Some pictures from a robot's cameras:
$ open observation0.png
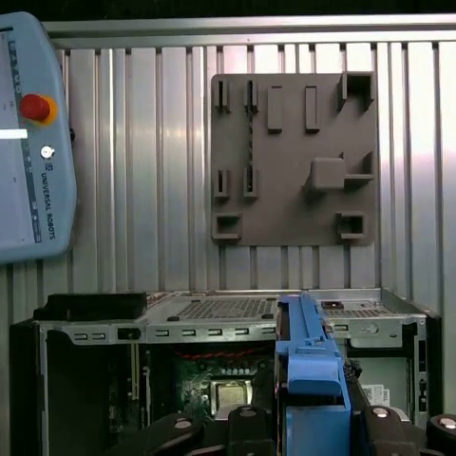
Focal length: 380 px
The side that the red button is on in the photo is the left.
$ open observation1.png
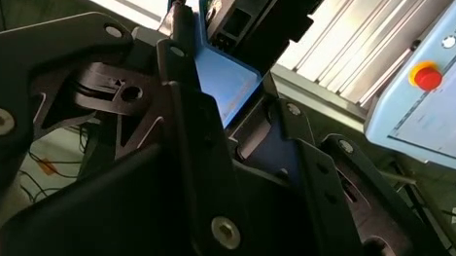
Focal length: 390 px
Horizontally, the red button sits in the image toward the right.
